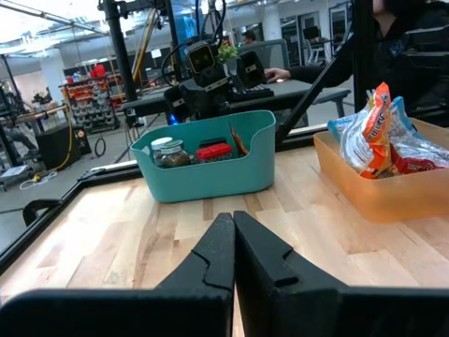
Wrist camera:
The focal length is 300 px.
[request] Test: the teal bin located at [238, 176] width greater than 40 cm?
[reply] no
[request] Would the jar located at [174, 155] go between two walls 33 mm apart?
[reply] no
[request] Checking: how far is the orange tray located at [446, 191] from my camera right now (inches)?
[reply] It's roughly 14 in from the lens.
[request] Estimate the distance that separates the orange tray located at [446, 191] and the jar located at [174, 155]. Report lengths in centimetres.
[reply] Roughly 41 cm in a straight line.
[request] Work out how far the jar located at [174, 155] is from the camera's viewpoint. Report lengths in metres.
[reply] It's 0.57 m away.
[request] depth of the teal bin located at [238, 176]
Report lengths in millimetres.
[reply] Roughly 536 mm.
